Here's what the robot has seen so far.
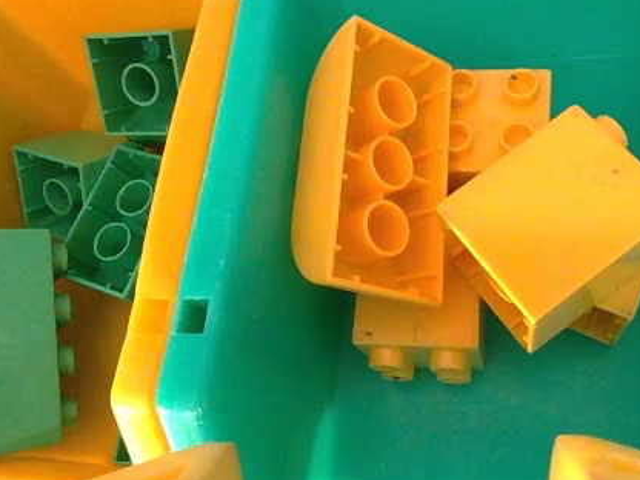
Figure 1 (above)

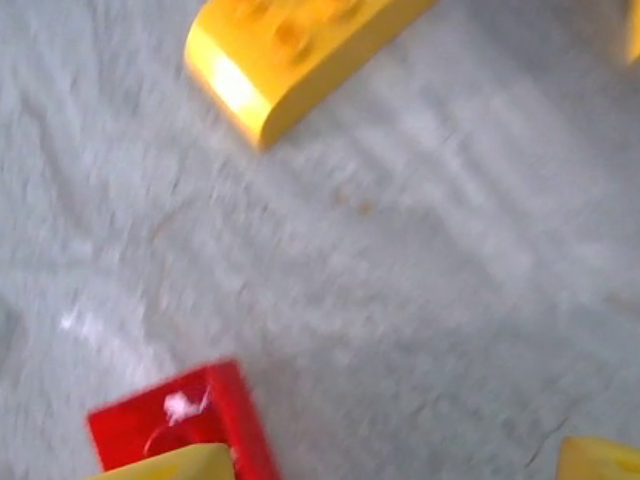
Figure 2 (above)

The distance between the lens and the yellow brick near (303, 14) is 0.145 m.
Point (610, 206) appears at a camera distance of 0.144 m.
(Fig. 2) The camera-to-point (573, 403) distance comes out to 0.141 m.
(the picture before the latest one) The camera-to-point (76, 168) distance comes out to 0.216 m.
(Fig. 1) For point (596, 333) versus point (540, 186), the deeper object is point (596, 333).
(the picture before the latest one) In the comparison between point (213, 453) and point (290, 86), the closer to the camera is point (213, 453).
